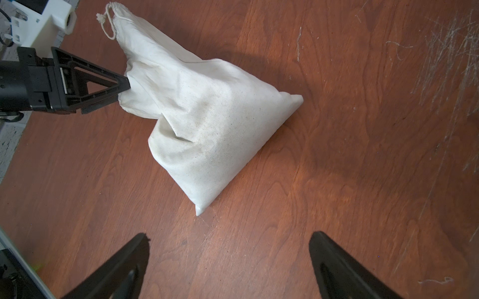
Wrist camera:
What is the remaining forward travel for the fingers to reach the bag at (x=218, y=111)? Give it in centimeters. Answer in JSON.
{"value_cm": 10.9}
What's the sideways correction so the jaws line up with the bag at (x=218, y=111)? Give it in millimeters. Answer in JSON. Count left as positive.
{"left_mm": 14}
